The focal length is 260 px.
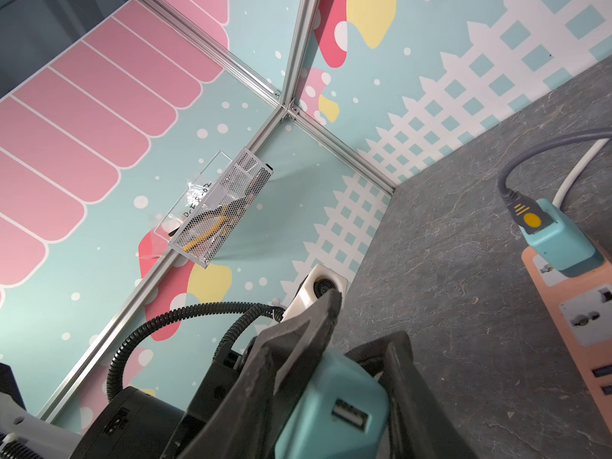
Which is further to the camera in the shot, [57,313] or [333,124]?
[333,124]

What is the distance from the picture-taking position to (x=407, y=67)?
505 millimetres

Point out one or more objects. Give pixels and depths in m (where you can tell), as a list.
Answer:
- grey USB cable (559, 142)
- teal charger block (336, 410): 0.082 m

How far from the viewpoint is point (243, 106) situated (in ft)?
2.519

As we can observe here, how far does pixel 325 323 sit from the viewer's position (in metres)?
0.093

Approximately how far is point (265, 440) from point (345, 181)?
764mm

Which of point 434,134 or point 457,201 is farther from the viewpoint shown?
point 434,134

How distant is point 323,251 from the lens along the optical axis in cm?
75.2

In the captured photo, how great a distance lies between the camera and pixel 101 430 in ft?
0.541

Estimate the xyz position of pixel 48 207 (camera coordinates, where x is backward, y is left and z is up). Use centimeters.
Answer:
(-62.4, 58.2, 4.7)

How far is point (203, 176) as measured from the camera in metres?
0.657

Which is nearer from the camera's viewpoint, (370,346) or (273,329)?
(370,346)

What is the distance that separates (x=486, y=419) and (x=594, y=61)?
19.04 inches

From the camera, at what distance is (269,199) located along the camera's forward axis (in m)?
0.737

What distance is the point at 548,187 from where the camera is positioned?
28.3 cm

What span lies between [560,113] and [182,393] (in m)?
0.854

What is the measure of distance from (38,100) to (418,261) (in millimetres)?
929

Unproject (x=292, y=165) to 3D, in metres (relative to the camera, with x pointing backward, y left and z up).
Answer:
(-0.771, 0.039, 0.181)
